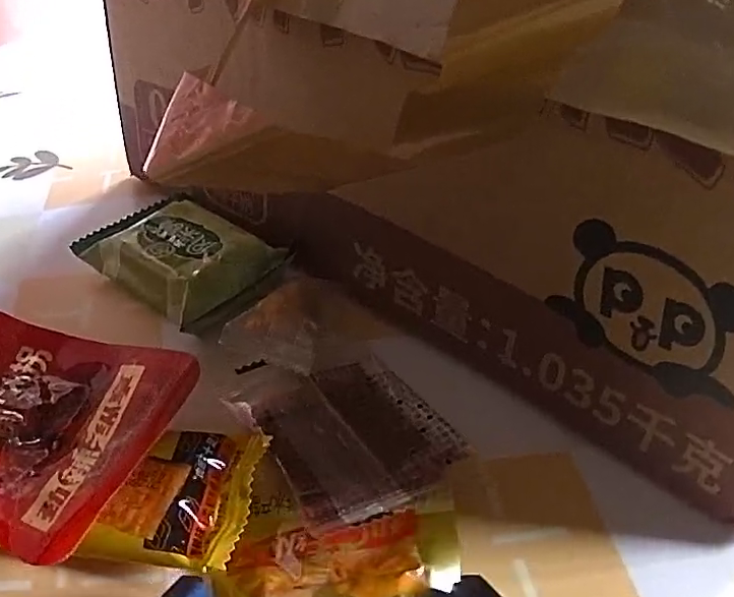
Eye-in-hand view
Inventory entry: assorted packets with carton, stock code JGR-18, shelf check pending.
Work out how far point (55,114) is from the camera's viewpoint. Answer in cm.
40.2
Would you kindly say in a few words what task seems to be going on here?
Picking up or sorting packaged snacks
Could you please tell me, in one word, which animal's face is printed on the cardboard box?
Panda
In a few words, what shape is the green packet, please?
Roughly square
In this image, which is closer: point (435,279) or the cardboard box at (537,48)?
cardboard box at (537,48)
I want to know how far point (367,566) is from the camera. Answer in cm.
14.1
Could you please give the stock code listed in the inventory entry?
JGR-18
